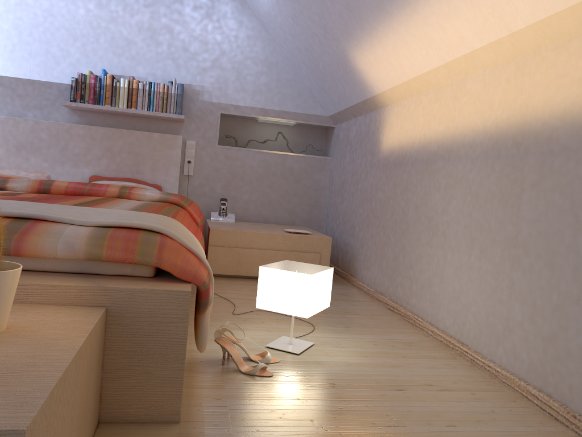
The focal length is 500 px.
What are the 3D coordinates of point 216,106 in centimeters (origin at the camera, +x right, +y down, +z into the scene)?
(-63, -95, 426)

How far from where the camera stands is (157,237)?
1461mm

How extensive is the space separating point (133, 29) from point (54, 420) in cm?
387

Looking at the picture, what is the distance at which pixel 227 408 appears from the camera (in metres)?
1.46

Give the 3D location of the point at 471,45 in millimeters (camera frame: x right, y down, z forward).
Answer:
(771, -739, 2154)

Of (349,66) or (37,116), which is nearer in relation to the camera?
(349,66)

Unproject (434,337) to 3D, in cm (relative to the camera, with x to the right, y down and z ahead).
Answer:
(68, 56, 239)

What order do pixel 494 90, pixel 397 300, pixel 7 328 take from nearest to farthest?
1. pixel 7 328
2. pixel 494 90
3. pixel 397 300

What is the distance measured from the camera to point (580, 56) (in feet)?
5.41

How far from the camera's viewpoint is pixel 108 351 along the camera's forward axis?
4.25 ft

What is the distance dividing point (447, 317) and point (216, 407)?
1.29 meters

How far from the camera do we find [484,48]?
2097 millimetres

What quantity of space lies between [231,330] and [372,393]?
0.54 m

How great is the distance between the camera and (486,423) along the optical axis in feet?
4.99

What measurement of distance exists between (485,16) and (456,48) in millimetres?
292

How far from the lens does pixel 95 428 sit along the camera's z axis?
1.27 meters

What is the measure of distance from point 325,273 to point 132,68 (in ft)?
9.49

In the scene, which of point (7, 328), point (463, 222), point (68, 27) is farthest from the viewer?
point (68, 27)

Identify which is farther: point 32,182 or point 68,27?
point 68,27

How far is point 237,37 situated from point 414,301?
275 cm

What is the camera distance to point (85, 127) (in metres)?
3.98

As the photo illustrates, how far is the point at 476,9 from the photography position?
1983mm
